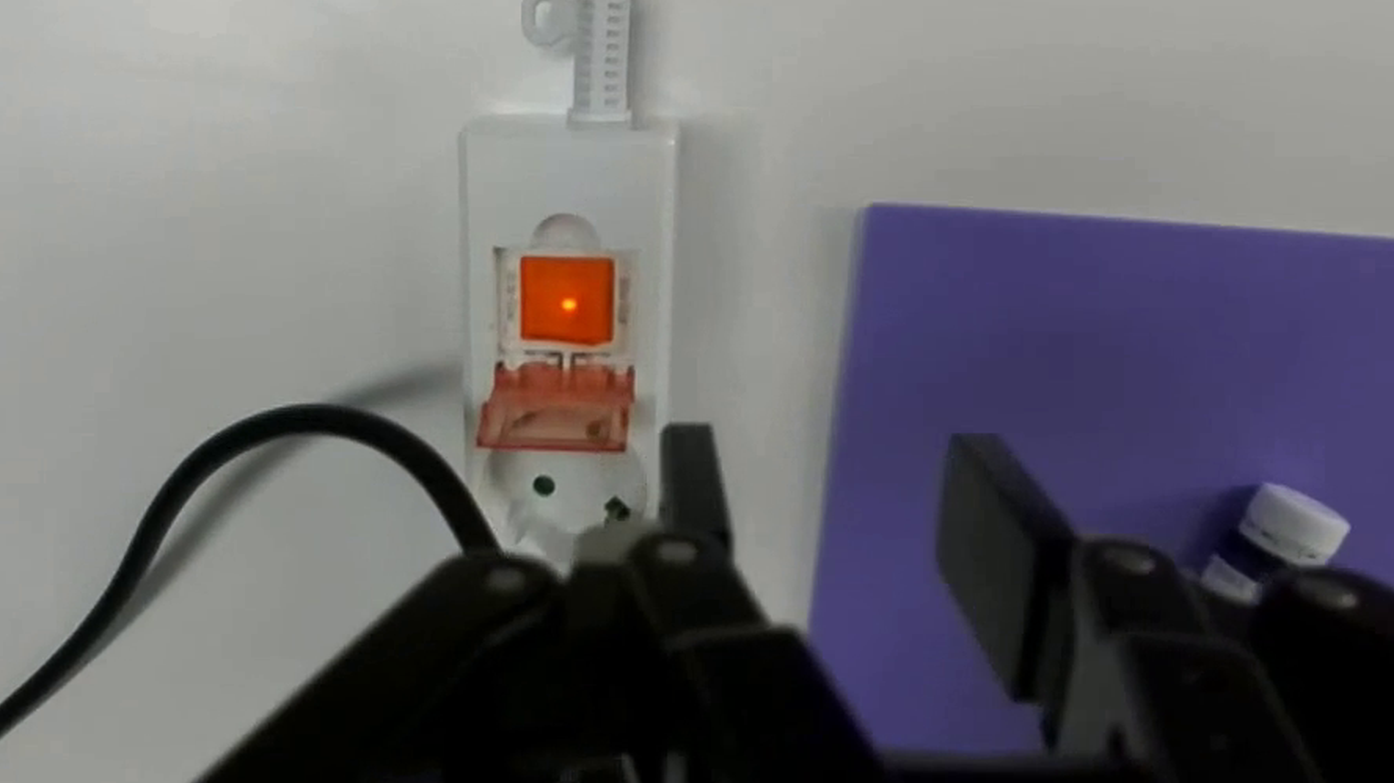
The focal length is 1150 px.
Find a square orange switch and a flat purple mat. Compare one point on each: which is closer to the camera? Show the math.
Square orange switch: pixel (565, 298), depth ≈ 26.5 cm
Flat purple mat: pixel (1154, 339), depth ≈ 30.2 cm
Compare the depths: 26.5 < 30.2
Answer: square orange switch
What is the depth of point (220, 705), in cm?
34.6
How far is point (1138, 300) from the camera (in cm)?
29.9
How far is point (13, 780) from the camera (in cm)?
35.8
